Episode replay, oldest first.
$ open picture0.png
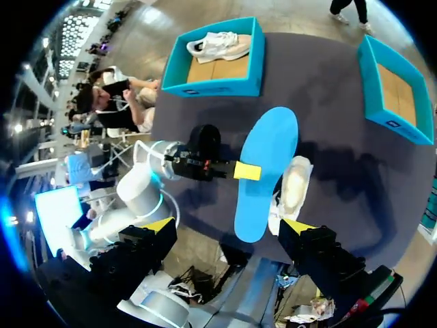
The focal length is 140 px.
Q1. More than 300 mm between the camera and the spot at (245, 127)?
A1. yes

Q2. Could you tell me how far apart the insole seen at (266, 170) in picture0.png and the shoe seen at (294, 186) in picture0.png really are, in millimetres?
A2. about 218 mm

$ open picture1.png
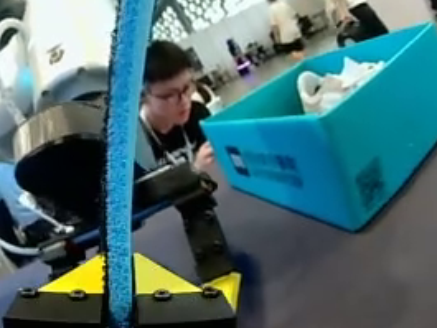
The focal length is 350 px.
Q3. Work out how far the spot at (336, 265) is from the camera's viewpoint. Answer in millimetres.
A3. about 341 mm

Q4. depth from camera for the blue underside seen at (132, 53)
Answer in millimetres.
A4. about 71 mm

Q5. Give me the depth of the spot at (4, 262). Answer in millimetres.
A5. about 3533 mm

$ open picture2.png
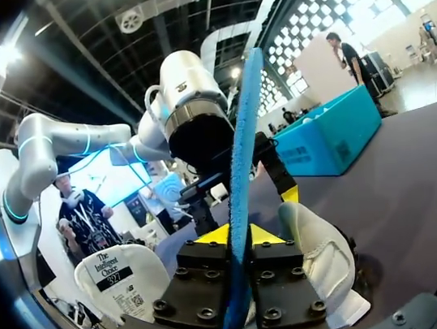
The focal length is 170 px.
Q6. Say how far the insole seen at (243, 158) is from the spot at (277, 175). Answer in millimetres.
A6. about 110 mm

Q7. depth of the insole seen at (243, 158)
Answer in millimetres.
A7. about 83 mm

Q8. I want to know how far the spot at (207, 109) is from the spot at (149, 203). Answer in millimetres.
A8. about 3610 mm

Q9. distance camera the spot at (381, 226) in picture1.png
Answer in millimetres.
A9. about 357 mm

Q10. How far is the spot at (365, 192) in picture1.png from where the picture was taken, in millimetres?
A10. about 368 mm

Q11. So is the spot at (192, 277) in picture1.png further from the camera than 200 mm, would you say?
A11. yes

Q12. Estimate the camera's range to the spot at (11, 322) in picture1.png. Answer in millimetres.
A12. about 66 mm

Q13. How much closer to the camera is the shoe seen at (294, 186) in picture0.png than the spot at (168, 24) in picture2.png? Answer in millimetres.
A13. 3276 mm

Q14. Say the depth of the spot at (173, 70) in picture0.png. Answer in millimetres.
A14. about 491 mm

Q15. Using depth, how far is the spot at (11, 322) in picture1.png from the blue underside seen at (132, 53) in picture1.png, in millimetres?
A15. about 70 mm

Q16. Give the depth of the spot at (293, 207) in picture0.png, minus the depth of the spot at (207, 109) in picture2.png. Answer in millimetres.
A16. 193 mm

